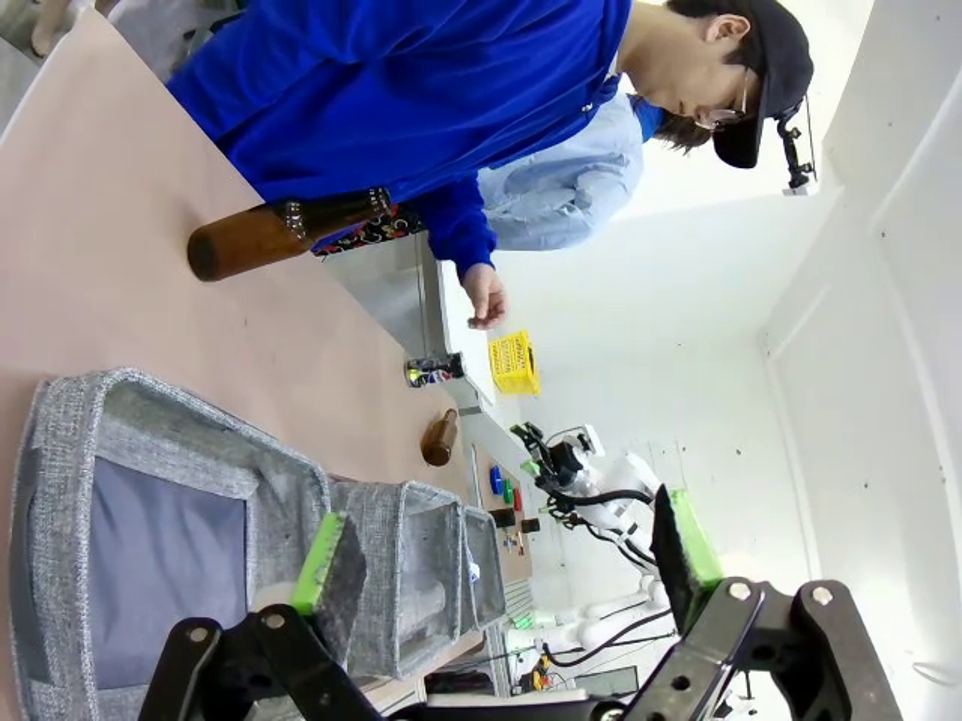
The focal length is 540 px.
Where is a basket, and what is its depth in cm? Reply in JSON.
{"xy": [513, 353], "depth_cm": 244.9}
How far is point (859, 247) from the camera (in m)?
2.033
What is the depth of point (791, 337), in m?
3.050
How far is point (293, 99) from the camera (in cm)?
54.2
